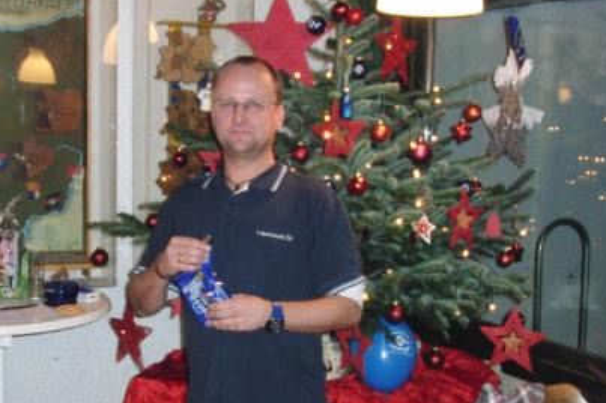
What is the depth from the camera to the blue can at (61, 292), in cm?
269.2
